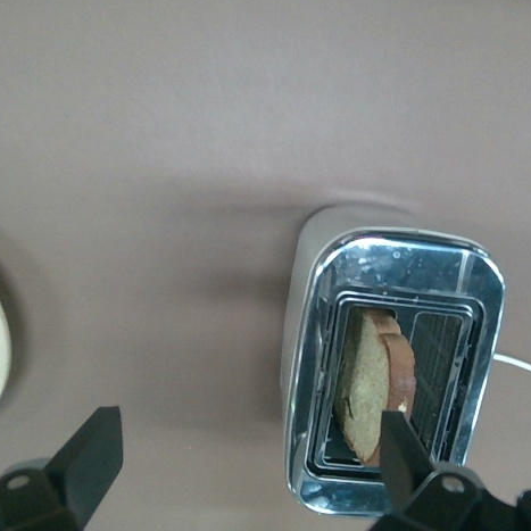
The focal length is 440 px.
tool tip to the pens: No pens visible
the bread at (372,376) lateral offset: Right 0.074 metres
